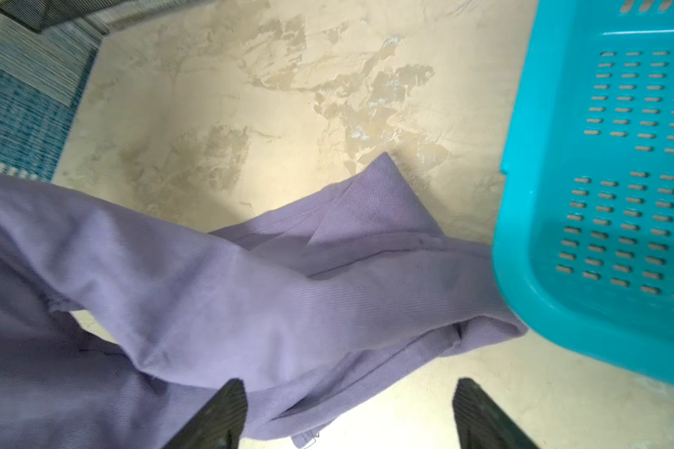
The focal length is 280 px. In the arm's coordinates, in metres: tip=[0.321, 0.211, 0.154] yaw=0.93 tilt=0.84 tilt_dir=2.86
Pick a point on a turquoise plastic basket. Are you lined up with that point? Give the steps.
Turquoise plastic basket: pixel (619, 255)
Where the gripper would land if lowered straight down: (405, 369)
Gap right in the picture ~ 0.143 m
Gap up in the picture ~ 0.069 m
Picture right, in the arm's axes = (cos(yaw), sin(yaw)) = (cos(0.93), sin(0.93)) = (0.598, 0.802)
Picture up, in the arm's axes = (-sin(yaw), cos(yaw)) = (-0.802, 0.598)
Move = gap right * picture right + gap up * picture up = 0.143 * (0.598, 0.802) + 0.069 * (-0.802, 0.598) = (0.030, 0.156) m
New position = tip + move = (0.321, 0.211) + (0.030, 0.156) = (0.351, 0.367) m
Distance to move = sqrt(0.030**2 + 0.156**2) = 0.159 m
Lined up (within 0.02 m)? 0.159 >= 0.02, so no
